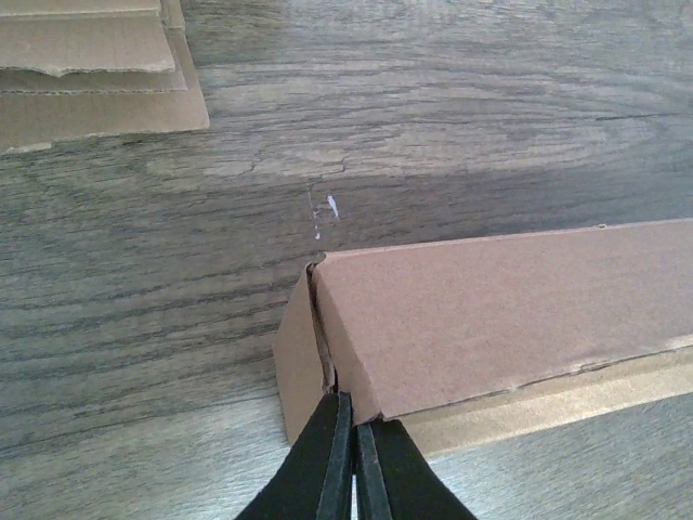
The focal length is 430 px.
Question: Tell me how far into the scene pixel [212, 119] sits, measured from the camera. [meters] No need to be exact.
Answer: 0.20

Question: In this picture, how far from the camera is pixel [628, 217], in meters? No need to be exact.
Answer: 0.26

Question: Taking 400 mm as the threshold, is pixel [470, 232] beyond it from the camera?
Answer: nope

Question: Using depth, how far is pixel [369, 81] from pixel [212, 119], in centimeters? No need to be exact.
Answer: 9

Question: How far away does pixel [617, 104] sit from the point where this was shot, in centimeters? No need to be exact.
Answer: 28

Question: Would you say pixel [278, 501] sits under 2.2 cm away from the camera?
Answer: nope

